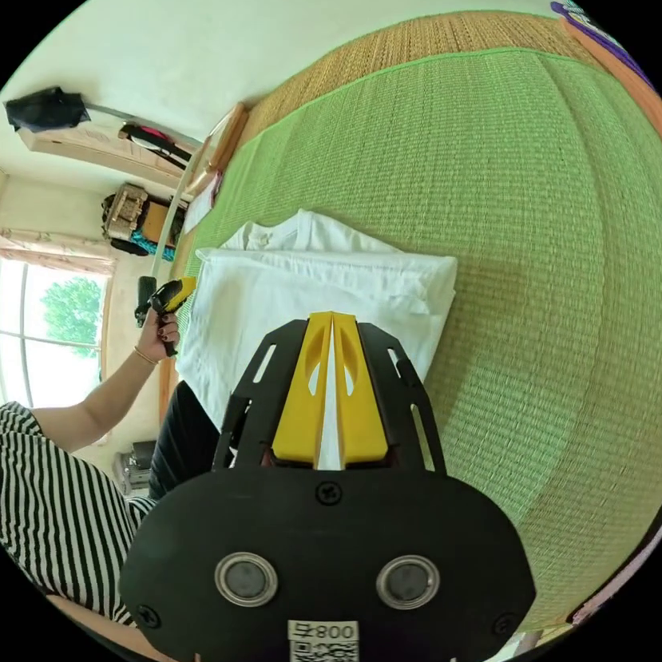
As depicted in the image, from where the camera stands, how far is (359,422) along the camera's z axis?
0.070 metres

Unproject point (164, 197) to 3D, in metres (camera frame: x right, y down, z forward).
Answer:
(-1.799, -1.403, 1.756)

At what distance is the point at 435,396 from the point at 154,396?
3.979 m

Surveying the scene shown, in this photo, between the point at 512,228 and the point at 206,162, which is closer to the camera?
the point at 512,228

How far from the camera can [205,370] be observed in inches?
19.81

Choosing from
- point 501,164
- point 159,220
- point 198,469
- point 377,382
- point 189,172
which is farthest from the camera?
point 159,220

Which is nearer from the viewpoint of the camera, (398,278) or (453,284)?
(453,284)

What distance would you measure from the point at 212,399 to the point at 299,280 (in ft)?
1.155

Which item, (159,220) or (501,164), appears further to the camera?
(159,220)

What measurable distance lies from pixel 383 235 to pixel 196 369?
1.843 feet

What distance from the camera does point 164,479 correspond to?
0.441m

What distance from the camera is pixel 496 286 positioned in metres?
0.162

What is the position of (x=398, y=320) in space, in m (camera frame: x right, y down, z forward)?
(0.064, -0.009, 0.209)

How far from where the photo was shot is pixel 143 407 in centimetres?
266.8

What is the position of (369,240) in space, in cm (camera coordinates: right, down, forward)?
(4.4, -10.3, 24.4)

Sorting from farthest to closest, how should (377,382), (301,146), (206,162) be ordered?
(206,162) → (301,146) → (377,382)

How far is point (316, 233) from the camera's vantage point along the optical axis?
0.301 m

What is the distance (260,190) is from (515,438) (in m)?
0.601

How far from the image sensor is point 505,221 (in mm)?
154

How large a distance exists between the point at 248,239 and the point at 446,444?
0.490 metres

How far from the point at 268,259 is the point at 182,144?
1.277 m

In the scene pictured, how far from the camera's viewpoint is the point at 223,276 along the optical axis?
49.0 cm

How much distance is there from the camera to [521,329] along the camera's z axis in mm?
146
